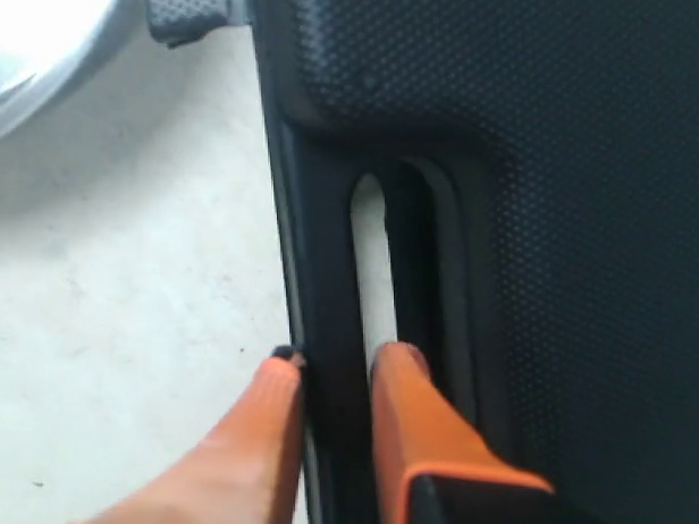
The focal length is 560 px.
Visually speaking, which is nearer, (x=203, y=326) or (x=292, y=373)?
(x=292, y=373)

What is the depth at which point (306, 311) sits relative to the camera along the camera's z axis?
10.7 centimetres

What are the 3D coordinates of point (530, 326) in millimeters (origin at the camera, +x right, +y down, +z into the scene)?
(36, 13, 112)

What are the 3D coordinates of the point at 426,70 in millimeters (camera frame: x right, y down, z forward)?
(13, -33, 96)

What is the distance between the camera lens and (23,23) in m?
0.202

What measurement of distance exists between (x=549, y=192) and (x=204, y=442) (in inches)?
2.97

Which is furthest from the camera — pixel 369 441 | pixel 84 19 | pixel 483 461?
pixel 84 19

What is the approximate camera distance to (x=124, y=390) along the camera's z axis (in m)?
0.225

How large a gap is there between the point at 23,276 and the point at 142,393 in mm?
65

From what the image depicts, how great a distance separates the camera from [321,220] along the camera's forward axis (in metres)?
0.104

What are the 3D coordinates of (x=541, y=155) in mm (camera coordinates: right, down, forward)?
(36, -20, 106)

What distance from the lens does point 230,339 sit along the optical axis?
22.2 centimetres

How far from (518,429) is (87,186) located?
17.7 cm

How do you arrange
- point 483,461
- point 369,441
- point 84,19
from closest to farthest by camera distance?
point 483,461 → point 369,441 → point 84,19

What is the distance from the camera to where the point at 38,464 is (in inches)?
9.07

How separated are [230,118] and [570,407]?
15.3cm

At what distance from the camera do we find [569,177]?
10.8cm

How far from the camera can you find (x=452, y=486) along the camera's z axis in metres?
0.071

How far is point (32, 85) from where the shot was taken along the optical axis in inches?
8.07

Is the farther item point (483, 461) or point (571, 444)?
point (571, 444)

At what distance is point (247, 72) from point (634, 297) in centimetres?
15.2

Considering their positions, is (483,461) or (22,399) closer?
(483,461)
